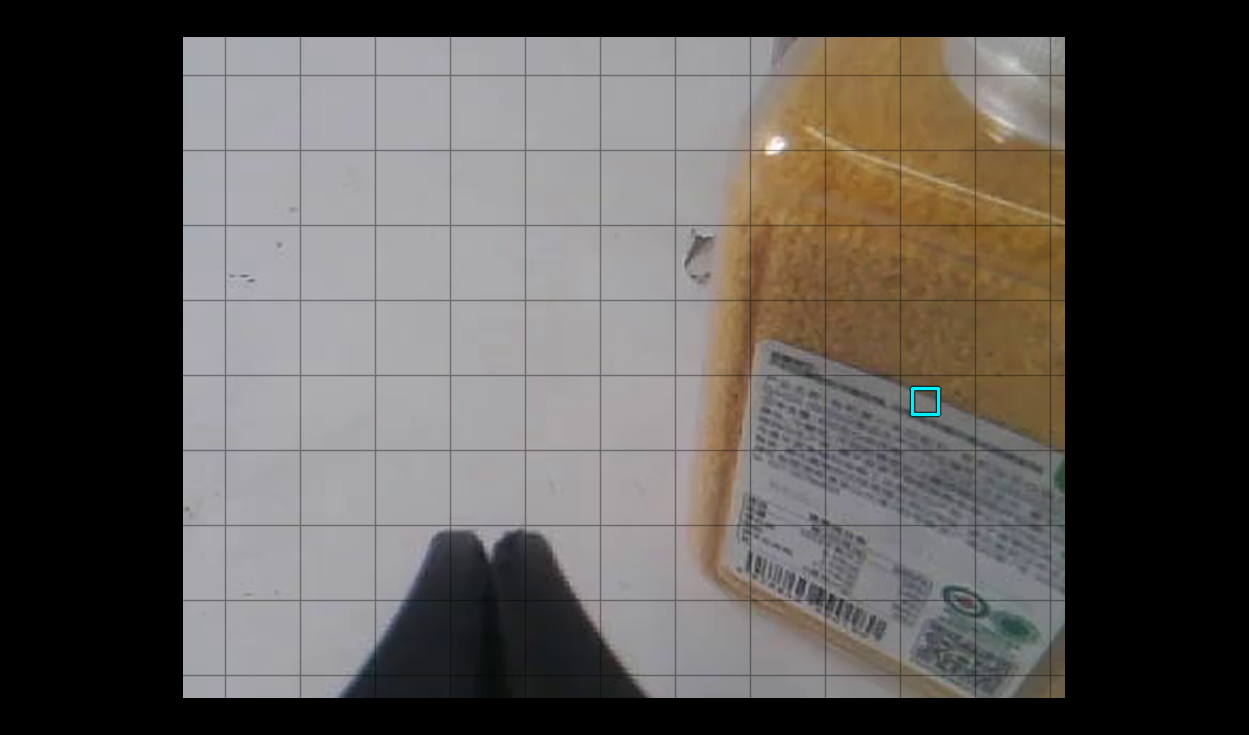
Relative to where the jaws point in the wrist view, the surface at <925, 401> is 0.009 metres up.
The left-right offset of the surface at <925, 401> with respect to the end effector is 0.063 metres to the right.
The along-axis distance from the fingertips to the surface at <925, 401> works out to 0.037 metres.
